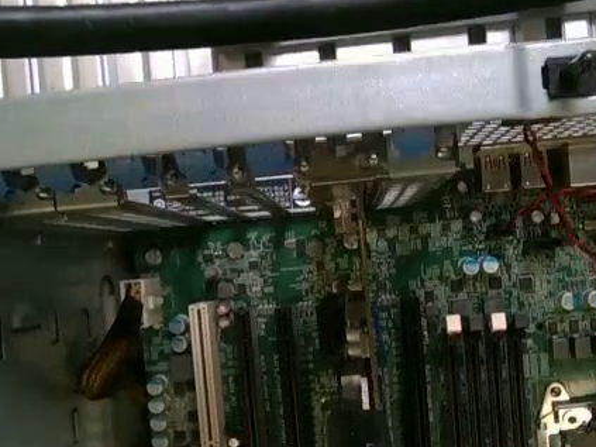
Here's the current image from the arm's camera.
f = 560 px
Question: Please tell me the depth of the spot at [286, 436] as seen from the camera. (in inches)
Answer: 10.6 inches

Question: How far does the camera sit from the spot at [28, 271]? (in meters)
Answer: 0.204 meters

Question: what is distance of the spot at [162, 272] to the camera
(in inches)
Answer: 11.1 inches

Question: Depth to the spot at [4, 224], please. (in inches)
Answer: 7.4 inches

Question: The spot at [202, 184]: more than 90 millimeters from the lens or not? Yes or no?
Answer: yes

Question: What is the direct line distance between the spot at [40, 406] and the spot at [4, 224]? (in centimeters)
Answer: 6.8 centimeters

